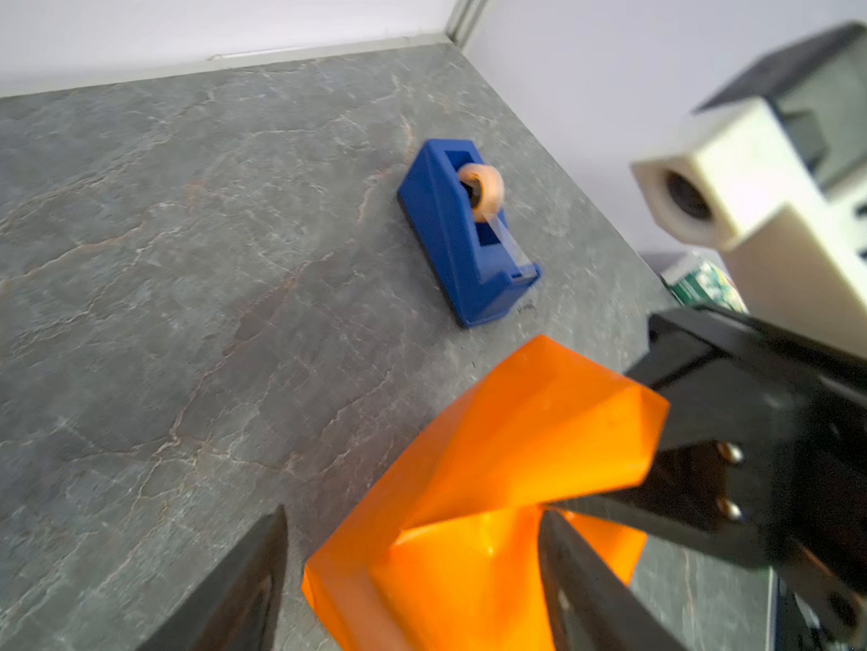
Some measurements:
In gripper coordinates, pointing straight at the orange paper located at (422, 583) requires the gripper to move down.
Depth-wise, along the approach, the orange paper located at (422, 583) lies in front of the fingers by 0.7 cm.
